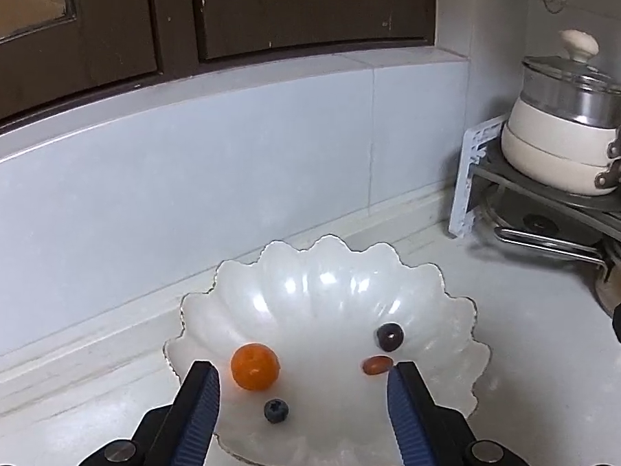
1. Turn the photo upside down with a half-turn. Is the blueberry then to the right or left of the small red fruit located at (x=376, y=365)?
Right
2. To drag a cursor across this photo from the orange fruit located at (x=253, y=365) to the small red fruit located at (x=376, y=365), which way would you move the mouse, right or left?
Right
